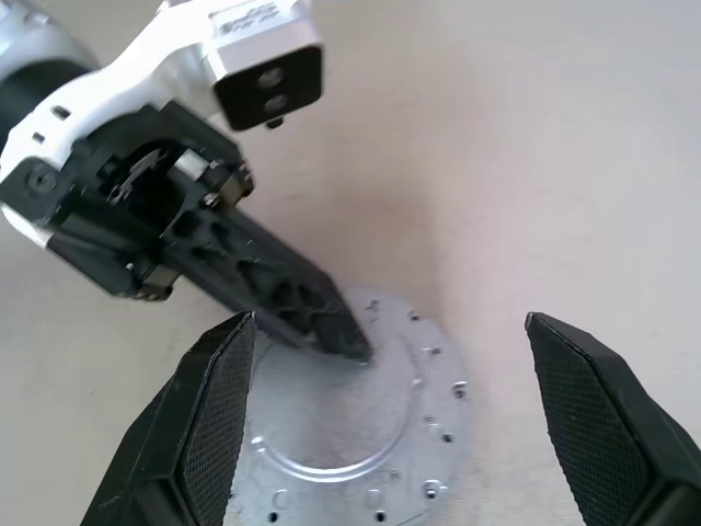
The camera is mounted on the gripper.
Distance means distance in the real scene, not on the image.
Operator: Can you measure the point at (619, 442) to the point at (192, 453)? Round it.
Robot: That's roughly 6 centimetres.
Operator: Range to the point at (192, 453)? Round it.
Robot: The depth is 6 centimetres.
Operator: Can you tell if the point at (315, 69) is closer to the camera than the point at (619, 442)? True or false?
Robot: False
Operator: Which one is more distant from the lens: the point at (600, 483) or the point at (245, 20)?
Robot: The point at (245, 20) is farther.
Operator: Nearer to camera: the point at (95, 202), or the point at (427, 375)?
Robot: The point at (95, 202), it seems.
